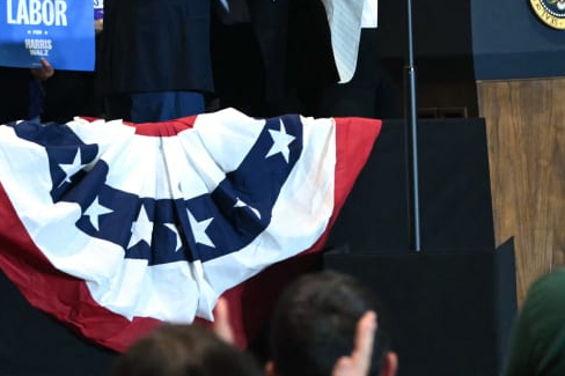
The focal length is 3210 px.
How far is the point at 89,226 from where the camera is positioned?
33.8ft

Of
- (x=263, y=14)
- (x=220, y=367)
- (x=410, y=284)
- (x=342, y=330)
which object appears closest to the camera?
(x=220, y=367)

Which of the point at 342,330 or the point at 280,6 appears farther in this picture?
the point at 280,6

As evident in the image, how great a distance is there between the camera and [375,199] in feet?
36.5

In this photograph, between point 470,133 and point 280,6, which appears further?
point 280,6

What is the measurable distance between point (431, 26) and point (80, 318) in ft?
7.37

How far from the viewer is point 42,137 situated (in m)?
10.5

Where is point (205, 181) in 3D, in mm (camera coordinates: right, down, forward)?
(-255, -23, 10615)

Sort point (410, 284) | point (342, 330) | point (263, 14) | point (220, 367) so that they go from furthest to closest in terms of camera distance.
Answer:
point (263, 14) → point (410, 284) → point (342, 330) → point (220, 367)

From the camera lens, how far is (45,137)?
10.5 m

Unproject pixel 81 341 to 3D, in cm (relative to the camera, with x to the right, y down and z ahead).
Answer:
(-65, 50, 1039)

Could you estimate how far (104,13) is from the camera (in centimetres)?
1220

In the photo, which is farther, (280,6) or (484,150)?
(280,6)

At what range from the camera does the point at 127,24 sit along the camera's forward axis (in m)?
11.9

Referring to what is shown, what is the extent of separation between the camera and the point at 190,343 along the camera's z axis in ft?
13.0

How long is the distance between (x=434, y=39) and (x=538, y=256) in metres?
0.95

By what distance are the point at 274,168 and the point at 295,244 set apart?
0.99 feet

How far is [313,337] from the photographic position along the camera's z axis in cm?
525

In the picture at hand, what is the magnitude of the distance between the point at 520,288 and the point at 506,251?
30.1 inches

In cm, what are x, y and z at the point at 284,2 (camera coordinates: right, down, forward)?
(1, -78, 1347)

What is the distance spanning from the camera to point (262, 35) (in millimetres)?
13409

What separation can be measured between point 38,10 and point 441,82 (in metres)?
1.60

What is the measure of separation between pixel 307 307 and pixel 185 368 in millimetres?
1425
